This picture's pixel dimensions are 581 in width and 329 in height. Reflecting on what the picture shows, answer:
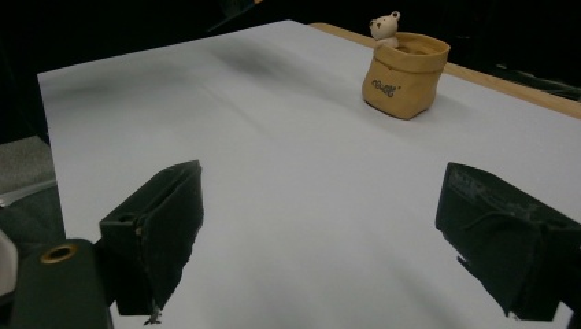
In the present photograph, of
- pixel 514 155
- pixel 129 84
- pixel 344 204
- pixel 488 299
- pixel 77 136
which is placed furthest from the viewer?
pixel 129 84

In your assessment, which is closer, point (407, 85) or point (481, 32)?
point (407, 85)

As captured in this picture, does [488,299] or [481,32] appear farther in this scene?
[481,32]

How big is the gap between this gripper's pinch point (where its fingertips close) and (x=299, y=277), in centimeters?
11.3

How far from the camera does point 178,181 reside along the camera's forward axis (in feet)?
0.265

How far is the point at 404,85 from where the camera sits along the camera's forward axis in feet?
1.059

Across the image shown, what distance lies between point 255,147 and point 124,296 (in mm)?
253

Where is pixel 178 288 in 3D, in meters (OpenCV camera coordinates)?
(-0.074, 0.083, 0.197)

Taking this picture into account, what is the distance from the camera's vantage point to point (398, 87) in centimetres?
32.8

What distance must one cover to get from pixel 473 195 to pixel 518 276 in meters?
0.021

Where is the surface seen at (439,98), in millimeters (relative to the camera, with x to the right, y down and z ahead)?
(195, -86, 387)

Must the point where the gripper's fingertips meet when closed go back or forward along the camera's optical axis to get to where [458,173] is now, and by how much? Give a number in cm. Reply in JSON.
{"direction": "back", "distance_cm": 2.9}

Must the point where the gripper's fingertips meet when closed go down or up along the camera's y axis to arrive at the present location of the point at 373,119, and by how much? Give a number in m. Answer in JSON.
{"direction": "up", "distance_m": 0.059}

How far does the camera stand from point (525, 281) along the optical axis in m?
0.064

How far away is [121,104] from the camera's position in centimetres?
39.8

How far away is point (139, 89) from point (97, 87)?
0.230ft

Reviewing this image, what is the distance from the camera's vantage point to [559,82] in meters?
1.729

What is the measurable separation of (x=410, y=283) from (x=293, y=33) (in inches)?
21.61

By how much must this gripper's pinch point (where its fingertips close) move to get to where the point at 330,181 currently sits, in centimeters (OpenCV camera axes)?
(2.8, 0.9, 15.9)

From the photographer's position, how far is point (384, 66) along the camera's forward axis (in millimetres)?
331

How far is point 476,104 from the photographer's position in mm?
372

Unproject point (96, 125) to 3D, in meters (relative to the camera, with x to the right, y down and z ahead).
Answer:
(-0.235, -0.047, 0.360)

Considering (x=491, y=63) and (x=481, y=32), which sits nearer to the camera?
(x=481, y=32)

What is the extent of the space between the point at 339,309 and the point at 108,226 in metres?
0.159

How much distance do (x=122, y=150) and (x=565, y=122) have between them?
1.619 ft

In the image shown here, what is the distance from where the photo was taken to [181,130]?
343 mm

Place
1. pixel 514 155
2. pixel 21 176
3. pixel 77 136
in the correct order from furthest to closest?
1. pixel 21 176
2. pixel 77 136
3. pixel 514 155
